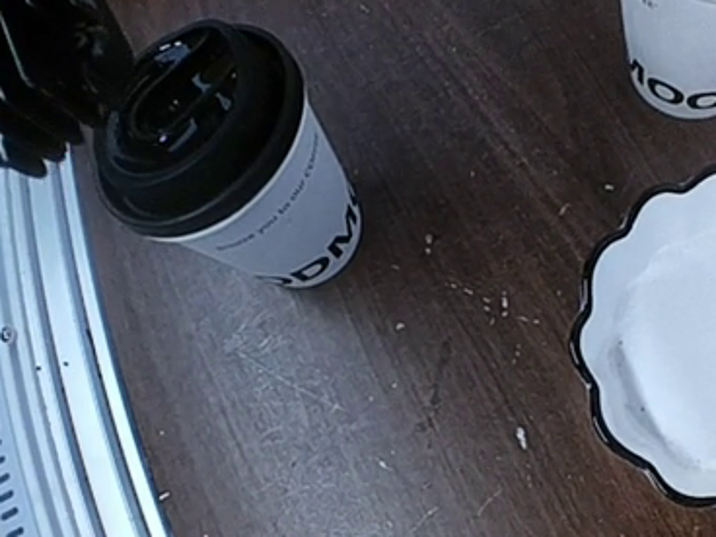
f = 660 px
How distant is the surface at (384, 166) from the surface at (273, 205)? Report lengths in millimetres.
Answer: Approx. 113 millimeters
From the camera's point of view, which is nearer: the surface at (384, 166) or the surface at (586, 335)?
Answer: The surface at (586, 335)
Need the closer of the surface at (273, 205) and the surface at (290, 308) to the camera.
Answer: The surface at (273, 205)
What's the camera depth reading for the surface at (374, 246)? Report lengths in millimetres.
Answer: Approx. 326 millimeters
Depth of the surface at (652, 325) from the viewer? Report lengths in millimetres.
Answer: Approx. 263 millimeters
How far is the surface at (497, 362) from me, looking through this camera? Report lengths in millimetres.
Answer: Approx. 290 millimeters
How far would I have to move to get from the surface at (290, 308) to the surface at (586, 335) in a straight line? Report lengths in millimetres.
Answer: Approx. 150 millimeters
